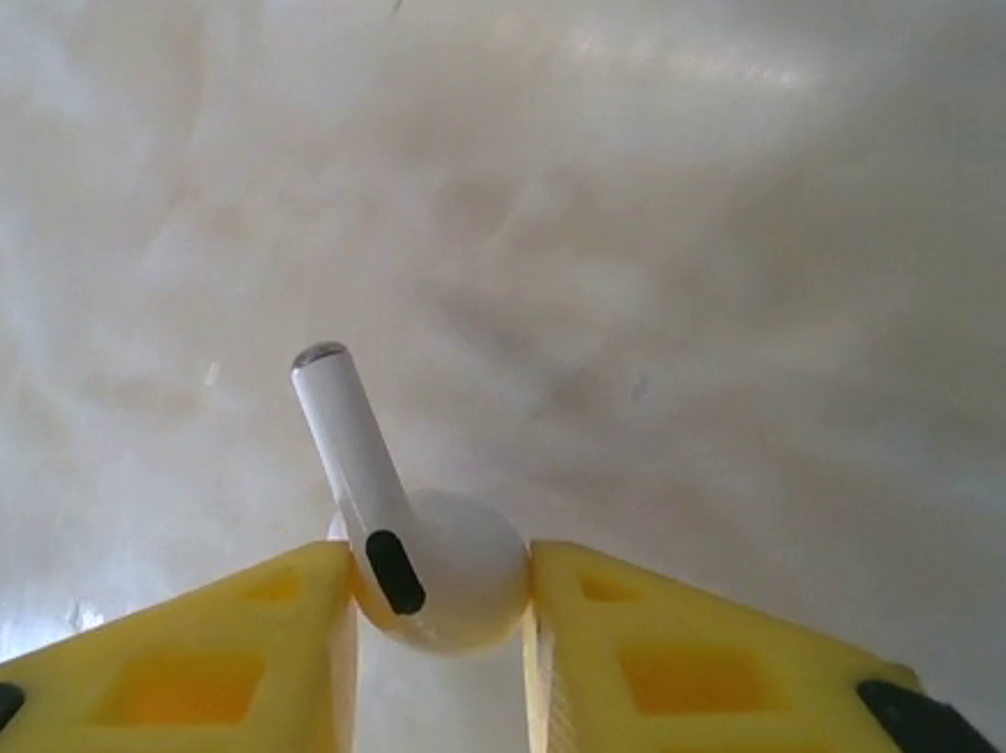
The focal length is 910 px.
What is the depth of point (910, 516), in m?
0.087
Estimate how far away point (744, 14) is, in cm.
8.4
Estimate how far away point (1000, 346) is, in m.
0.081
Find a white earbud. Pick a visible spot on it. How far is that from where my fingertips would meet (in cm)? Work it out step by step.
Where the fingertips would meet: pixel (441, 589), depth ≈ 9.3 cm
White earbud: pixel (443, 560), depth ≈ 9.0 cm
Forward = object depth − fingertip depth = 9.0 − 9.3 = -0.3 cm
Right of the fingertips ≈ 0.0 cm
Down from the fingertips ≈ -0.4 cm
Straight-line distance = √(forward² + right² + down²) = √((-0.3)² + 0.0² + (-0.4)²) = 0.5 cm
